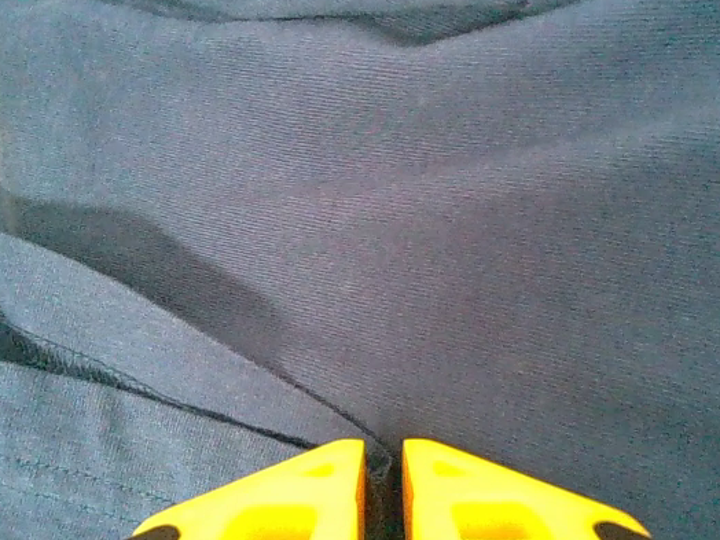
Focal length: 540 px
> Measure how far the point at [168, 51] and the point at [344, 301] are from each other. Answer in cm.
Somewhere around 7.8cm.
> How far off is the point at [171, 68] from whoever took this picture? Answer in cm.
Roughly 13.1cm.
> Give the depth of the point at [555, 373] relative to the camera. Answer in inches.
About 3.4in from the camera.
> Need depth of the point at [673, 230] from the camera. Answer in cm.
Roughly 8.2cm from the viewpoint.
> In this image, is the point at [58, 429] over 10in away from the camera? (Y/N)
N
